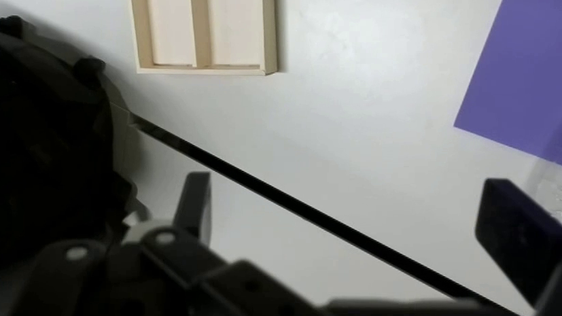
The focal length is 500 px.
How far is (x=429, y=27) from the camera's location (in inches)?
17.53

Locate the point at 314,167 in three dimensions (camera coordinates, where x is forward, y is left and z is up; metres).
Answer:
(0.543, -0.036, -0.010)

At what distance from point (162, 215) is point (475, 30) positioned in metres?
0.45

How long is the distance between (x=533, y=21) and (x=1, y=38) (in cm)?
63.4

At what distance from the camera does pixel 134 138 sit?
660 millimetres

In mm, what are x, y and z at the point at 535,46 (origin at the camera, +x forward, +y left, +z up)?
(411, -205, 90)

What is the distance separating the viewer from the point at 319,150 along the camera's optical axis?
533mm

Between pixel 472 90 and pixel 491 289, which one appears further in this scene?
pixel 491 289

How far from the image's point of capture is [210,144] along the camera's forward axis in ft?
1.98

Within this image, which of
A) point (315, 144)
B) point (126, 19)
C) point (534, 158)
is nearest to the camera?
point (534, 158)

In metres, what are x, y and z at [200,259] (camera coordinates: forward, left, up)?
(0.107, 0.017, -0.022)

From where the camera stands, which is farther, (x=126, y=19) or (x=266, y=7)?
(x=126, y=19)

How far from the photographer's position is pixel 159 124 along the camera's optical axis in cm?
63.3

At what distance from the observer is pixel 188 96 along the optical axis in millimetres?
597

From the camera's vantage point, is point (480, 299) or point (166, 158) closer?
point (480, 299)

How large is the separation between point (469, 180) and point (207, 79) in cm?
30.2

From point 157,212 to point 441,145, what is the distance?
0.39 meters

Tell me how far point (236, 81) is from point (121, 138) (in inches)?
8.37

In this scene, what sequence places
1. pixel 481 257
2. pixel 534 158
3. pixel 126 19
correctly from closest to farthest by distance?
pixel 534 158 → pixel 481 257 → pixel 126 19

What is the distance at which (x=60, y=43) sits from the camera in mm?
676

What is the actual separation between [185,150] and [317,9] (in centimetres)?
25.1

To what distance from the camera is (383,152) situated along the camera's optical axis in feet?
1.64

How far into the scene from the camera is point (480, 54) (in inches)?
17.03
